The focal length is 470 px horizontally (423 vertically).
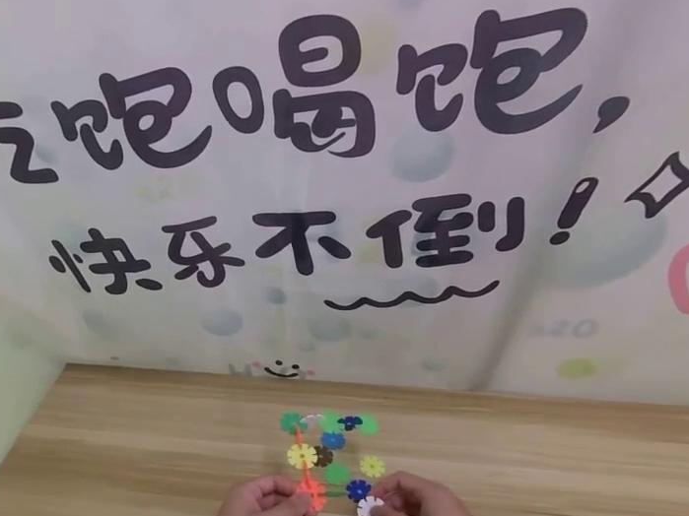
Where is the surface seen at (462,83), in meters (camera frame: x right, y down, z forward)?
(0.094, -0.160, 0.433)

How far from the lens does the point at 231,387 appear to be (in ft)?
2.358

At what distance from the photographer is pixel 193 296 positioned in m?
0.601

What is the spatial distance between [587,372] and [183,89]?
0.656 meters

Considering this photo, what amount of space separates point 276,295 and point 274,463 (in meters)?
0.251

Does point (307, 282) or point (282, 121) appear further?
point (307, 282)

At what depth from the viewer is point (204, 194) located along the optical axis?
0.504 meters

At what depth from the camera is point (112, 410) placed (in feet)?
2.144

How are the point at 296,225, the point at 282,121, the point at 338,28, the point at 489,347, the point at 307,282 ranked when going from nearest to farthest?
the point at 338,28, the point at 282,121, the point at 296,225, the point at 307,282, the point at 489,347

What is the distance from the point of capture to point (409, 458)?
2.091 feet

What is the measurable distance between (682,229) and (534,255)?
14.8 cm

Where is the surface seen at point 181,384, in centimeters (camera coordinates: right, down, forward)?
(-26.2, 22.7, 71.9)

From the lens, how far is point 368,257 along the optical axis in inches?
22.10

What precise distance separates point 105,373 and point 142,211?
1.324 ft

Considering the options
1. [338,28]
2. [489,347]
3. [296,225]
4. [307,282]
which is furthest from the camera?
[489,347]

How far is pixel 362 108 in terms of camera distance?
0.447m

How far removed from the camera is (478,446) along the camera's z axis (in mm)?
667

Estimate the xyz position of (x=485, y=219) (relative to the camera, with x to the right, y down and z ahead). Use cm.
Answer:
(14.0, -4.3, 52.9)

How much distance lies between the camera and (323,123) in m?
0.459

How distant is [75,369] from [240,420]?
327mm

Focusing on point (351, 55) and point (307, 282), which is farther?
point (307, 282)

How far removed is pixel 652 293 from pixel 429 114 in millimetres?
385

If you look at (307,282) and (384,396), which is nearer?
(307,282)
